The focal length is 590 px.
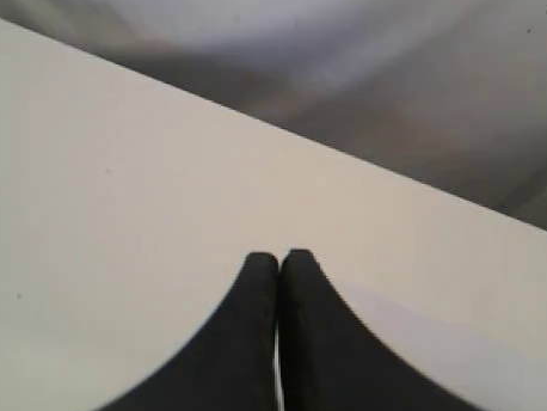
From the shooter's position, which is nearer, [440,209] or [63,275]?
[63,275]

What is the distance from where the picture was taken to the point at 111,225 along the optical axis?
1.609 feet

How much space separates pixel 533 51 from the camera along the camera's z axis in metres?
0.751

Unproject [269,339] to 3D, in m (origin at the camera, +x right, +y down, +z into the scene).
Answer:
(-0.001, 0.019, 0.084)

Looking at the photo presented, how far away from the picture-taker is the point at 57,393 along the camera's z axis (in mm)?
391

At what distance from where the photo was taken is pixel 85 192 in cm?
50.4

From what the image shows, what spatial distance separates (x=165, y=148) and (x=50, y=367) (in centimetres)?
24.1

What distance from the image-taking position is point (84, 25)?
81.0 cm

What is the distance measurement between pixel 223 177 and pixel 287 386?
47.6 centimetres

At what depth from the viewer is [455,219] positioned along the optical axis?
663 mm

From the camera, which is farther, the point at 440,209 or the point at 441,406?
the point at 440,209

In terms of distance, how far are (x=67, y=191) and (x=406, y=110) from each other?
0.513 metres

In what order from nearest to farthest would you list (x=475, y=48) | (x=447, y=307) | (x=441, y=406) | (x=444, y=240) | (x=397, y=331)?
(x=441, y=406)
(x=397, y=331)
(x=447, y=307)
(x=444, y=240)
(x=475, y=48)

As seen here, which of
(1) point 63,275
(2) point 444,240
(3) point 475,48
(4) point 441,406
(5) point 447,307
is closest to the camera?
(4) point 441,406

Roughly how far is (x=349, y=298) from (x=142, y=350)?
0.189m

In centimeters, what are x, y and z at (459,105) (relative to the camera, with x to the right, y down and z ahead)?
(26.1, -14.0, 82.0)

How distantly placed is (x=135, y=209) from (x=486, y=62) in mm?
516

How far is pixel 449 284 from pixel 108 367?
1.099 ft

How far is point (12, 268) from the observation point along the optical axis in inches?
17.14

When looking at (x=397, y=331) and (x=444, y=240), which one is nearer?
(x=397, y=331)

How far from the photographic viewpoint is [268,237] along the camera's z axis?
1.780ft

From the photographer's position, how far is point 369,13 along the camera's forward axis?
73.6cm

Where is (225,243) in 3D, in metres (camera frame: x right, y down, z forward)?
(-0.043, 0.033, 0.521)
